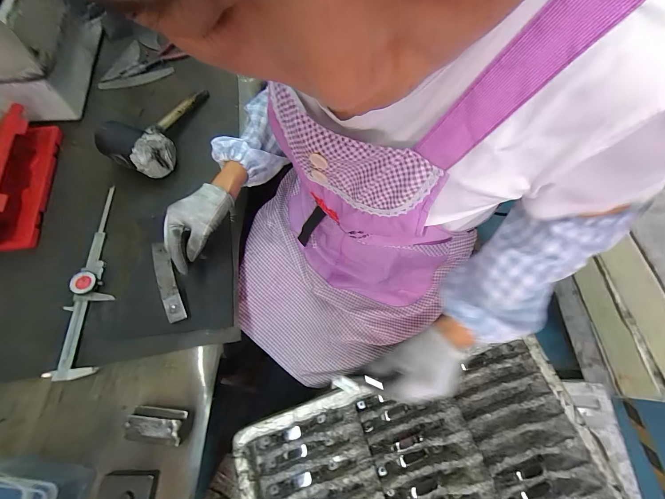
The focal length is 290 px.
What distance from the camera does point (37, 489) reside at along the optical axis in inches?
12.39

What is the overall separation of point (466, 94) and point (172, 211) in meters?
0.382

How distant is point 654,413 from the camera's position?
146.6cm

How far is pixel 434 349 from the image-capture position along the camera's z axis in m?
0.369

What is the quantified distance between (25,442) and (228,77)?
0.734m

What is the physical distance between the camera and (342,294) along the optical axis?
527mm

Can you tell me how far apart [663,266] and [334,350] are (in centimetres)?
64.8

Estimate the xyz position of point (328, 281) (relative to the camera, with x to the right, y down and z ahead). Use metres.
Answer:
(-0.008, 0.057, 0.523)

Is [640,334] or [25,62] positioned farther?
[640,334]

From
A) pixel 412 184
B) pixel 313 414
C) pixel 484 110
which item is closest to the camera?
pixel 484 110

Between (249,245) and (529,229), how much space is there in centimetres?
46.5

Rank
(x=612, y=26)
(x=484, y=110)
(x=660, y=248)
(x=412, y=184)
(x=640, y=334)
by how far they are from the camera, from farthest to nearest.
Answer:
(x=640, y=334) > (x=660, y=248) > (x=412, y=184) > (x=484, y=110) > (x=612, y=26)

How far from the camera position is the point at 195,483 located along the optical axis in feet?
1.269

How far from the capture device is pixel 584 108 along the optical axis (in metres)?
0.161

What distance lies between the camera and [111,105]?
63.4cm

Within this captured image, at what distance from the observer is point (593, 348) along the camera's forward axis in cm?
71.0

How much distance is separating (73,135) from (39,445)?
0.556 m

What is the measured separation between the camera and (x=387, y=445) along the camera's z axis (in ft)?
1.611

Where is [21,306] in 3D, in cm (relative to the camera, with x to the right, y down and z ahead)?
(-54.6, 10.1, 50.6)

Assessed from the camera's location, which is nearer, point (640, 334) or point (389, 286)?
point (389, 286)

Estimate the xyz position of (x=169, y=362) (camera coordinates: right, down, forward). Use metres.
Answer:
(-0.249, 0.171, 0.440)

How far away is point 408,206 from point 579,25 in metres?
0.153

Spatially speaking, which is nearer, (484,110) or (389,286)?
(484,110)
